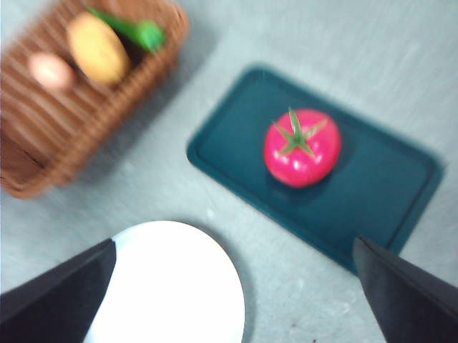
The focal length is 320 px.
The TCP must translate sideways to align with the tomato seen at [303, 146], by 7 cm right.
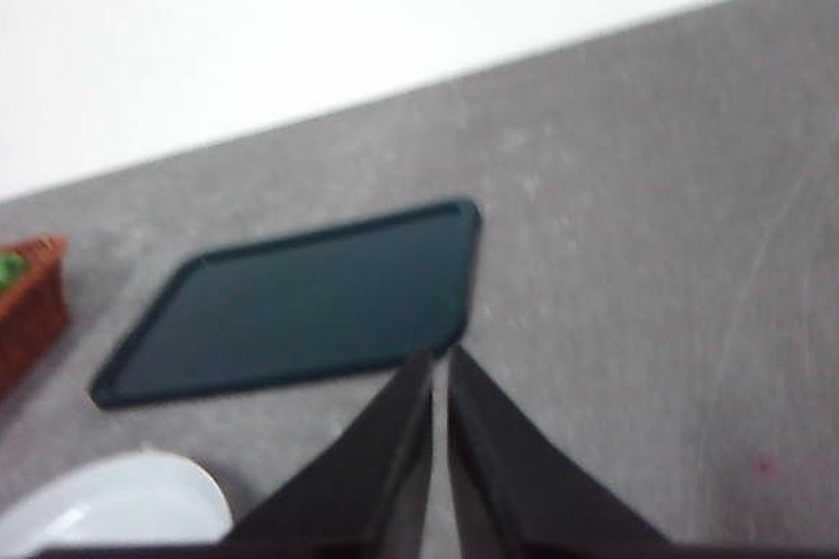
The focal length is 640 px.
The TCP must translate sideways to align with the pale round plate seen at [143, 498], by 15 cm left.
